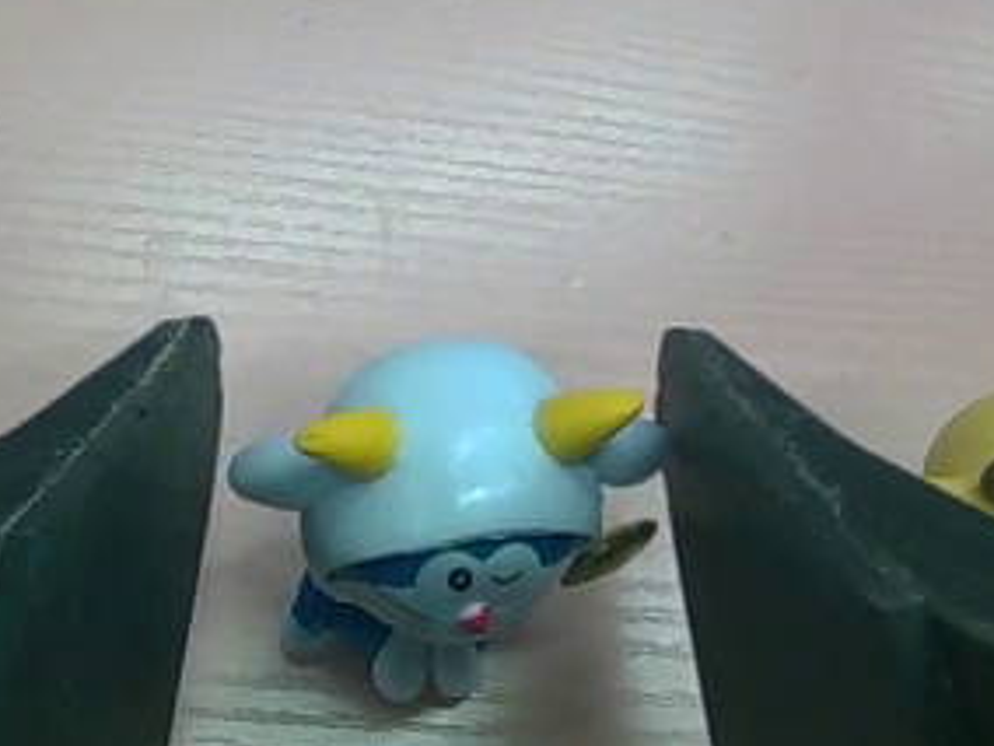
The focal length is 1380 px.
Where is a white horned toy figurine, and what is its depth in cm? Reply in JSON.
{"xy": [442, 492], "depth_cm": 12.6}
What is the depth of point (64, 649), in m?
0.09
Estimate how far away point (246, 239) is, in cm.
17.6
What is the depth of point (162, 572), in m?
0.12
